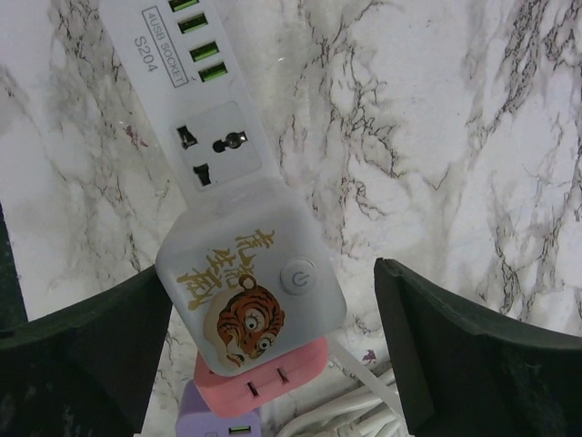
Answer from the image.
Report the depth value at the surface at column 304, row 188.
About 21.0 centimeters from the camera.

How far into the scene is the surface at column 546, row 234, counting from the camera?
23.4 centimeters, roughly.

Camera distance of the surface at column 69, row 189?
About 19.7 centimeters.

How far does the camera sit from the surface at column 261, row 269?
That's 12.0 centimeters.

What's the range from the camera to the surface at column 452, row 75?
Somewhere near 20.4 centimeters.

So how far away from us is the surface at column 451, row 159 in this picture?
Somewhere near 21.6 centimeters.

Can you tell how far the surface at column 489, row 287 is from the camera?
Somewhere near 23.8 centimeters.

